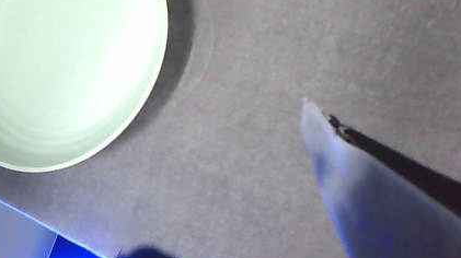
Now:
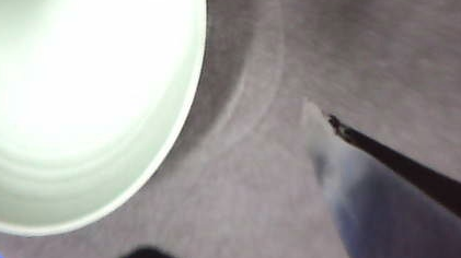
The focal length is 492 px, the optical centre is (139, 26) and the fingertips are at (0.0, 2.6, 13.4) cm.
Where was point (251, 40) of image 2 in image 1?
[194, 30]
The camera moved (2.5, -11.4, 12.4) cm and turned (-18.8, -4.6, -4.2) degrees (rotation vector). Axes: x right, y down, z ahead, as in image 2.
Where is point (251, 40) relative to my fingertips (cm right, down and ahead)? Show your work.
Same point in image 1: (194, 30)
Lens distortion: small
Without the rotation = (194, 30) rotated by (18.8, 4.6, 4.2) degrees = (244, -132)
Shift in y = -132 - 40 = -172 px
Pixels from centre = -132 - 26 = -158 px
Depth = (focal length * move down - pixels from centre * move ahead) / shift = (492 * (-11.4) - (-158) * 12.4) / (-172) = (-5608.8 - (-1959.2)) / (-172) = -3649.6 / (-172) = 21.2 cm
Right of the camera = (x - centre x) * depth / focal length = (251 - 139) * 21.2 / 492 = 4.8 cm
Down from the camera = (y - centre y) * depth / focal length = (40 - 26) * 21.2 / 492 = 0.6 cm
Offset = (right, down, depth) - fingertips = (4.8, 0.6, 21.2) - (0.0, 2.6, 13.4) = (4.8, -2.0, 7.8) cm
Is that point where the fingertips would close? no
